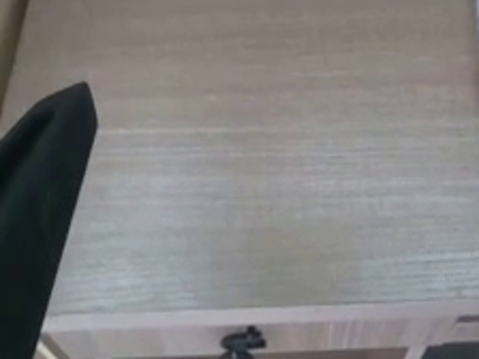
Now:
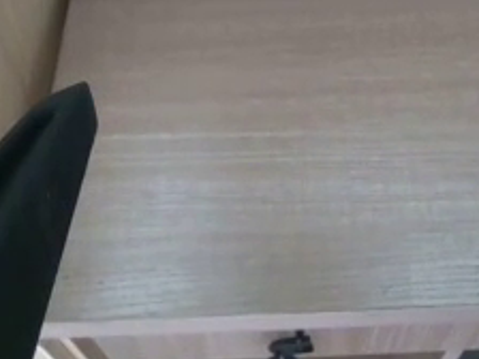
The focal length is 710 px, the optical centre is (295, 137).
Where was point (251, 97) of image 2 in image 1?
[207, 92]
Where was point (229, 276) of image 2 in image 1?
[179, 272]
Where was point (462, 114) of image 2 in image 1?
[419, 110]
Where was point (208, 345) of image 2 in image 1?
[164, 340]
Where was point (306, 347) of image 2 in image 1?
[259, 342]
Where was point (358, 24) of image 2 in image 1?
[317, 20]
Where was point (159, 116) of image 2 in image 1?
[114, 111]
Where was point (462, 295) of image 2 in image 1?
[411, 291]
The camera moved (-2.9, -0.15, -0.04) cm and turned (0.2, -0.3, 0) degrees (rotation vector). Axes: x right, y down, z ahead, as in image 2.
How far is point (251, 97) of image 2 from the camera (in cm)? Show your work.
Match in image 1: (207, 92)
Lens distortion: small
Without the rotation = (207, 92) rotated by (-0.2, 0.3, 0) degrees = (211, 95)
Shift in x = 211 - 251 = -40 px
Pixels from centre = 211 - 295 = -84 px
Depth = (focal length * move right - pixels from centre * move ahead) / shift = (710 * (-2.9) - (-84) * (-0.04)) / (-40) = (-2059 - 3.36) / (-40) = -2062.36 / (-40) = 51.6 cm
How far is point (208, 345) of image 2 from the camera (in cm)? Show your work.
Match in image 1: (164, 340)
Lens distortion: small
Without the rotation = (164, 340) rotated by (-0.2, 0.3, 0) degrees = (168, 342)
Shift in x = 168 - 208 = -40 px
Pixels from centre = 168 - 295 = -127 px
Depth = (focal length * move right - pixels from centre * move ahead) / shift = (710 * (-2.9) - (-127) * (-0.04)) / (-40) = (-2059 - 5.08) / (-40) = -2064.08 / (-40) = 51.6 cm
